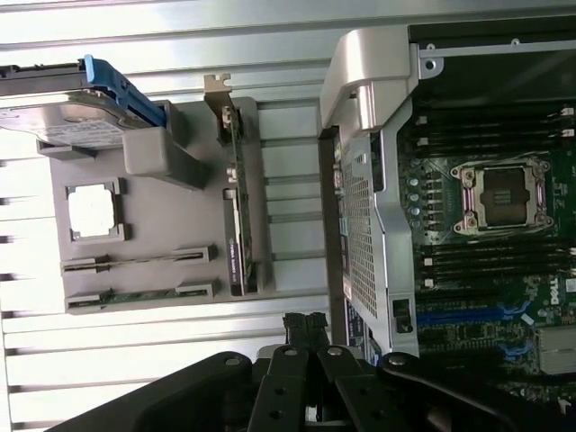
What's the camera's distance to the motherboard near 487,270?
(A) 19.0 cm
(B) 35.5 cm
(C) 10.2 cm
B
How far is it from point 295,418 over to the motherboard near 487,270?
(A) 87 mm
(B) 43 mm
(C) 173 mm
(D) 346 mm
D
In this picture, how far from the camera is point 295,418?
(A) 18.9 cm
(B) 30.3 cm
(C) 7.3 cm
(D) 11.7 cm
C
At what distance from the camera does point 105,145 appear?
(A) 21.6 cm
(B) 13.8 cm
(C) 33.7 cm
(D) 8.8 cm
C
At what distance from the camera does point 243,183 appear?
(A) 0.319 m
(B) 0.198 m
A
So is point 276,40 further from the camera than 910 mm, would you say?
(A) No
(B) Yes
A
